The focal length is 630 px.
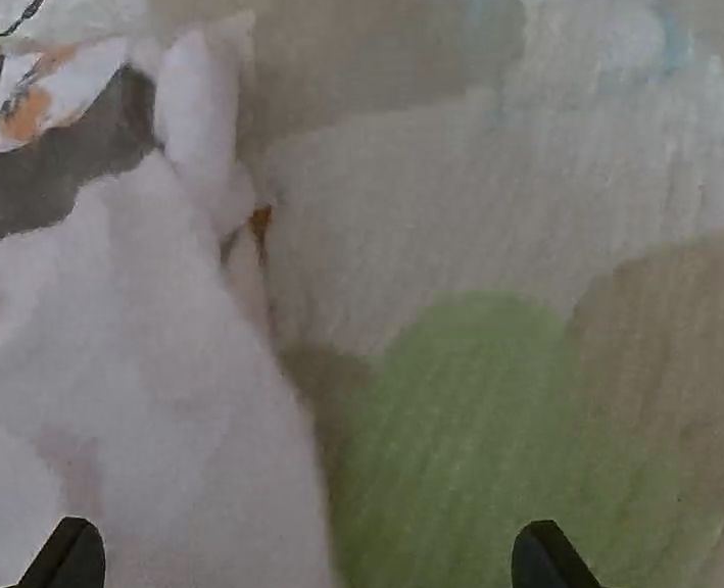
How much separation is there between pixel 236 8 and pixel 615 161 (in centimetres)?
18.2

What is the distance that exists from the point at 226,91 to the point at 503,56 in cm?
10.0

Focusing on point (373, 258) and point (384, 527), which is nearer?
point (384, 527)

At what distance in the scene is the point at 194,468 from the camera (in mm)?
131

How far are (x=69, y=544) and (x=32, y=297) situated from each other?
9.2 cm

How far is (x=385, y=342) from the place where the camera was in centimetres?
16.5

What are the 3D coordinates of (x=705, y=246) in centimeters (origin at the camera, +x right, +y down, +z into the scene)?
(9.7, -1.5, 15.9)

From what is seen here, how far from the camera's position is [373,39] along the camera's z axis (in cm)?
23.3

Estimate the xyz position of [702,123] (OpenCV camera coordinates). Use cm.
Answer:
(11.3, -5.9, 18.1)

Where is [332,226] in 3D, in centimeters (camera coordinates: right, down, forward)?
(-0.9, -2.1, 19.0)

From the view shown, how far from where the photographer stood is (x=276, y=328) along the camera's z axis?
17.3cm

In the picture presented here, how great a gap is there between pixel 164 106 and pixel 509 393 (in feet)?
0.441

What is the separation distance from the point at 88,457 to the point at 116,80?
0.531 feet

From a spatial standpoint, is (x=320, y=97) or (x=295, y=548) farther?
(x=320, y=97)

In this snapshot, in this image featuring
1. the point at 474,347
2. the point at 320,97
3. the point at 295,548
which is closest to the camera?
the point at 295,548

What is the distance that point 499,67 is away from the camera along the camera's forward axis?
8.33 inches

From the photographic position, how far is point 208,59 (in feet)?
0.618

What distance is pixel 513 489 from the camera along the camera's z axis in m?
0.137

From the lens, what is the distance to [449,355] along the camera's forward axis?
0.523ft

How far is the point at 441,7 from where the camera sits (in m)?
0.235

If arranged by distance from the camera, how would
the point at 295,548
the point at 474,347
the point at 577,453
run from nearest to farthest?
the point at 295,548
the point at 577,453
the point at 474,347

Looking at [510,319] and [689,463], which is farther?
[510,319]

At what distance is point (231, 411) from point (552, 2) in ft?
0.655
